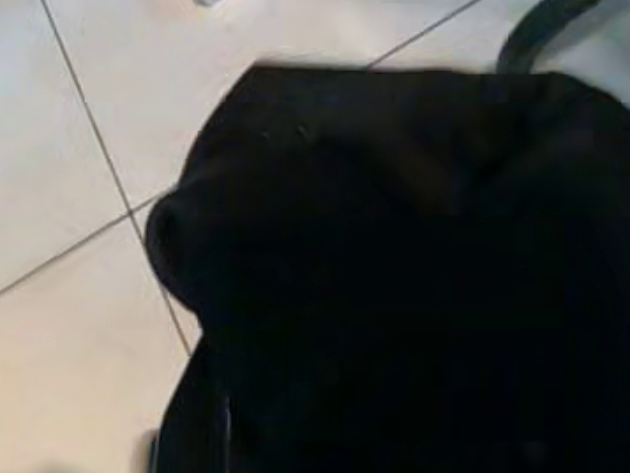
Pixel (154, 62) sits 82.9 cm from the camera.
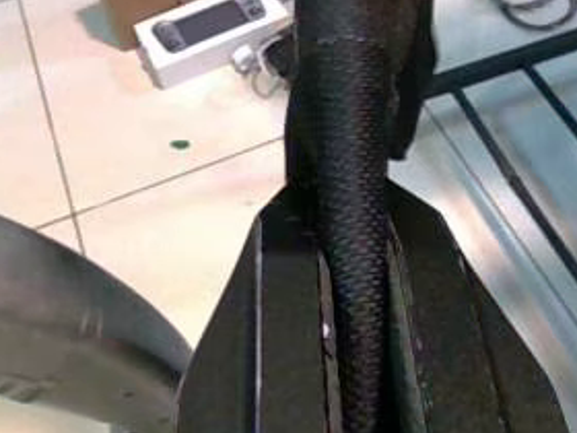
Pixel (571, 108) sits 120.2 cm from the camera.
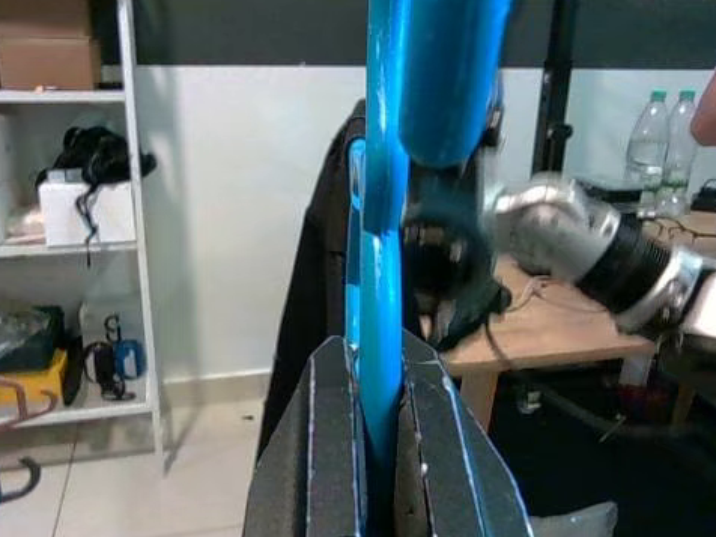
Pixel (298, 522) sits 6.6 cm from the camera.
